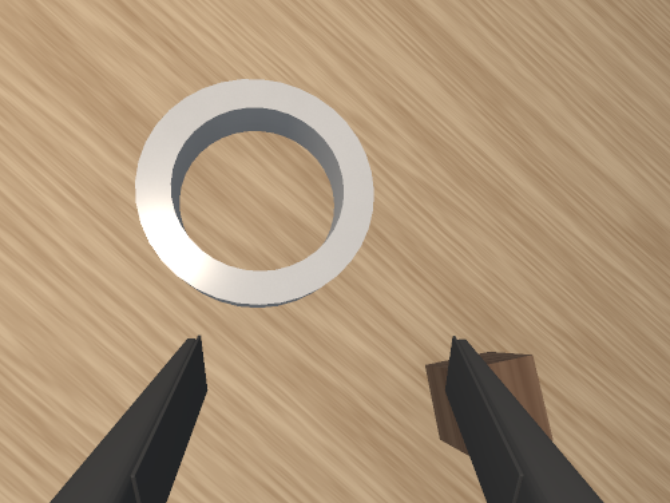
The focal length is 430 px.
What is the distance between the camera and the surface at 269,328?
206 mm
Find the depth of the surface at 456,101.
249 mm
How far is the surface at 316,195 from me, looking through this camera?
222 mm
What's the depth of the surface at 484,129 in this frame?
249 mm
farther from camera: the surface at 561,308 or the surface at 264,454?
The surface at 561,308
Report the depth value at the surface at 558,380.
229 mm
